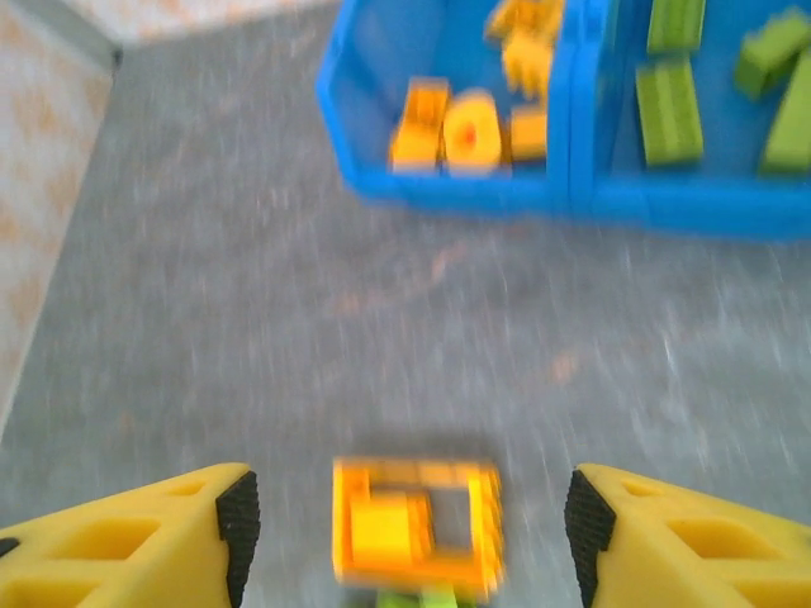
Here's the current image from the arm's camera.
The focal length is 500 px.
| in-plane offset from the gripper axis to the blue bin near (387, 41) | 17 mm left, 85 mm up |
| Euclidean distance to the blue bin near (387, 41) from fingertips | 335 mm |
